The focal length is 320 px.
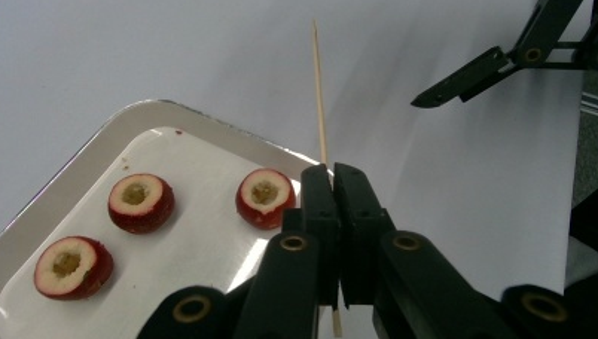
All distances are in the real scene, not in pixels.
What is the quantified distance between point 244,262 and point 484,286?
12.2 centimetres

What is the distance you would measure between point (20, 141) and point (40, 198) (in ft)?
0.215

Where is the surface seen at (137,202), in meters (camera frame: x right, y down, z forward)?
(-0.083, 0.017, 0.164)

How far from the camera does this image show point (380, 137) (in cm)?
20.5

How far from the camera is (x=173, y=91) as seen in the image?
0.223 m

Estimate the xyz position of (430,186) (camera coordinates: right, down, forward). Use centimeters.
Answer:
(7.7, 1.0, 18.9)

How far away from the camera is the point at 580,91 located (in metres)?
0.222

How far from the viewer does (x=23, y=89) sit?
22.1 cm

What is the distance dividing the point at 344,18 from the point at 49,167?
9.12 inches

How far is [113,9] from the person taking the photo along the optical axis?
0.264 metres

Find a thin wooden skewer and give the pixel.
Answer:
(320,91)

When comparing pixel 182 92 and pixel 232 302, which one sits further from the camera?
pixel 182 92

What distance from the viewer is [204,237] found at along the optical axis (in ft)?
0.560

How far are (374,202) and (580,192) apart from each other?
105.9 centimetres

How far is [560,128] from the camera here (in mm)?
208

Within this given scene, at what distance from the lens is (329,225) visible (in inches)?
3.08

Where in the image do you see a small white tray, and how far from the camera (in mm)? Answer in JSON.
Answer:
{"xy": [150, 115], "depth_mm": 198}

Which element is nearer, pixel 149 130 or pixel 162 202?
pixel 162 202

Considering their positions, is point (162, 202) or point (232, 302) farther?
point (162, 202)
